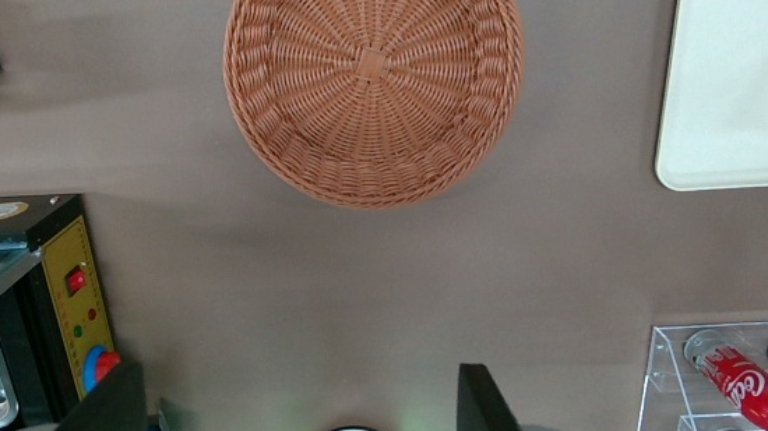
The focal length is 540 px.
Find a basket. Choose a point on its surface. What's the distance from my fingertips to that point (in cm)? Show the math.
Where the fingertips would meet: at (305, 373), depth ≈ 16.3 cm
Basket: at (374, 38), depth ≈ 56.3 cm
Forward = object depth − fingertip depth = 56.3 − 16.3 = 40.0 cm
Right of the fingertips ≈ 4.2 cm
Down from the fingertips ≈ -22.1 cm
Total distance = √(forward² + right² + down²) = √(40.0² + 4.2² + (-22.1)²) = 45.9 cm
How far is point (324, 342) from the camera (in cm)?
70.6
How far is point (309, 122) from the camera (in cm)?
59.4
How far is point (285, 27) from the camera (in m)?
0.560
